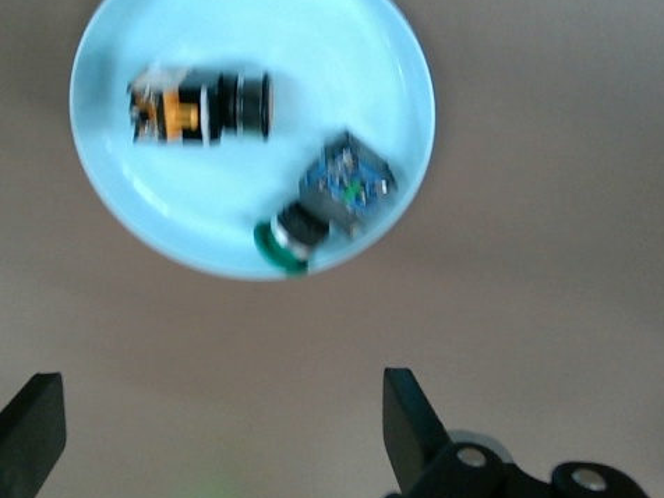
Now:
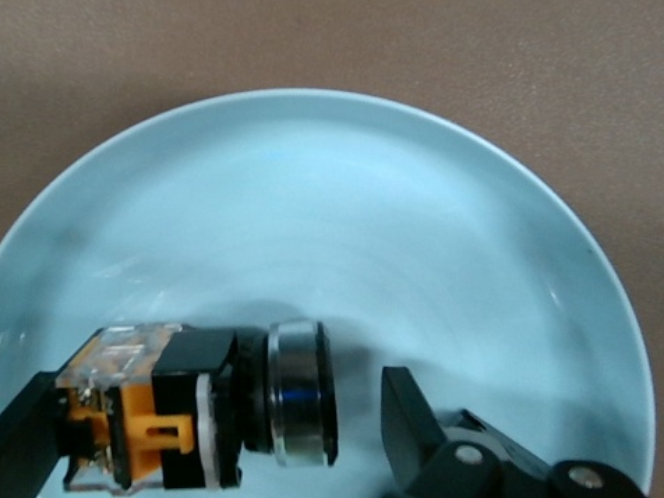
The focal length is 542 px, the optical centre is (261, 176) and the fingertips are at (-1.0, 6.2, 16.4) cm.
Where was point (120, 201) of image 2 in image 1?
out of view
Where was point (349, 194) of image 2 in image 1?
[292, 1]
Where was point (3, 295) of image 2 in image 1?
[95, 46]
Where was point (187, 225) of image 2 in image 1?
[198, 12]
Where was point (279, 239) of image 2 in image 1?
[250, 25]
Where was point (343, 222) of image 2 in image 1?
[287, 17]
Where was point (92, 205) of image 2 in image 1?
out of view
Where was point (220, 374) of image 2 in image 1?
[212, 92]
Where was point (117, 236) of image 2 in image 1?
[157, 16]
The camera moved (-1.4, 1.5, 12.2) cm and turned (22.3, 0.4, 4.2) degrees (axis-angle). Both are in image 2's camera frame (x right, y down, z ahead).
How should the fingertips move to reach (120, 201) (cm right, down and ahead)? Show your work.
Same point in image 1: out of view, so can't triangulate
Depth ≈ 15.1 cm
Right of the camera = (x - centre x) * depth / focal length = (120 - 261) * 15.1 / 542 = -3.9 cm
Down from the camera = (y - centre y) * depth / focal length = (201 - 176) * 15.1 / 542 = 0.7 cm
From the fingertips = (right, down, depth) - fingertips = (-3.9, 0.7, 15.1) - (-1.0, 6.2, 16.4) = (-2.9, -5.5, -1.3) cm
Is that point where the fingertips would close? no
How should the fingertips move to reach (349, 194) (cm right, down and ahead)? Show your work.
Same point in image 1: (292, 1)
Lens distortion: small
Corrected for the turn = (292, 1) rotated by (-22.3, -0.4, -4.2) degrees = (282, 216)
Parallax in x = 282 - 349 = -67 px
Pixels from centre = 282 - 261 = 21 px
Depth = (focal length * move right - pixels from centre * move ahead) / parallax = (542 * (-1.4) - 21 * 12.2) / (-67) = (-758.8 - 256.2) / (-67) = -1015 / (-67) = 15.1 cm
Right of the camera = (x - centre x) * depth / focal length = (349 - 261) * 15.1 / 542 = 2.5 cm
Down from the camera = (y - centre y) * depth / focal length = (194 - 176) * 15.1 / 542 = 0.5 cm
From the fingertips = (right, down, depth) - fingertips = (2.5, 0.5, 15.1) - (-1.0, 6.2, 16.4) = (3.5, -5.7, -1.3) cm
Is that point where the fingertips would close? no
